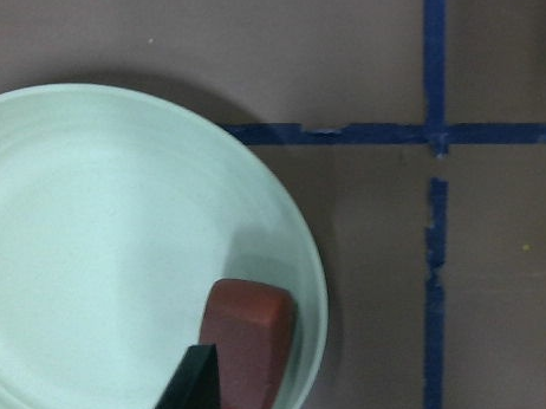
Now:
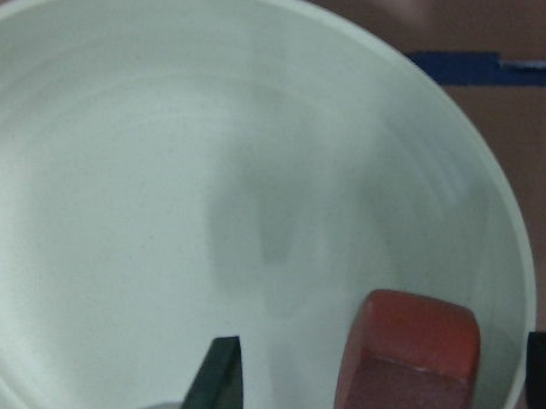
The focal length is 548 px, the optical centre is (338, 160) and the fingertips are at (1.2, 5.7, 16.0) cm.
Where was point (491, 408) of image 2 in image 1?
[309, 359]
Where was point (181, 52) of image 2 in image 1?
[94, 126]
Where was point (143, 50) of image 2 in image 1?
[69, 124]
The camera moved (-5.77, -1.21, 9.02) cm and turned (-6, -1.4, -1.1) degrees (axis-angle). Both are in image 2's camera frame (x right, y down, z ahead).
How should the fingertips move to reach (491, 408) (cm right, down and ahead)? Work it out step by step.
Match in image 1: (309, 359)
Lens distortion: small
Corrected for the turn = (309, 359) rotated by (6, 1.4, 1.1) degrees = (320, 296)
Disparity in x = 320 - 491 = -171 px
Pixels from centre = 320 - 338 = -18 px
Depth = (focal length · move right - pixels from centre · move ahead) / disparity = (548 · (-5.77) - (-18) · 9.02) / (-171) = (-3161.96 - (-162.36)) / (-171) = -2999.6 / (-171) = 17.5 cm
Right of the camera = (x - centre x) · depth / focal length = (491 - 338) · 17.5 / 548 = 4.9 cm
Down from the camera = (y - centre y) · depth / focal length = (408 - 160) · 17.5 / 548 = 7.9 cm
Offset = (right, down, depth) - fingertips = (4.9, 7.9, 17.5) - (1.2, 5.7, 16.0) = (3.7, 2.2, 1.5) cm
Is that point where the fingertips would close? no
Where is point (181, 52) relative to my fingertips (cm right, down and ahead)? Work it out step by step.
Match in image 1: (94, 126)
Lens distortion: small
Corrected for the turn = (94, 126) rotated by (6, 1.4, 1.1) degrees = (108, 64)
Disparity in x = 108 - 181 = -73 px
Pixels from centre = 108 - 338 = -230 px
Depth = (focal length · move right - pixels from centre · move ahead) / disparity = (548 · (-5.77) - (-230) · 9.02) / (-73) = (-3161.96 - (-2074.6)) / (-73) = -1087.36 / (-73) = 14.9 cm
Right of the camera = (x - centre x) · depth / focal length = (181 - 338) · 14.9 / 548 = -4.3 cm
Down from the camera = (y - centre y) · depth / focal length = (52 - 160) · 14.9 / 548 = -2.9 cm
Offset = (right, down, depth) - fingertips = (-4.3, -2.9, 14.9) - (1.2, 5.7, 16.0) = (-5.5, -8.6, -1.1) cm
Is that point where the fingertips would close? no
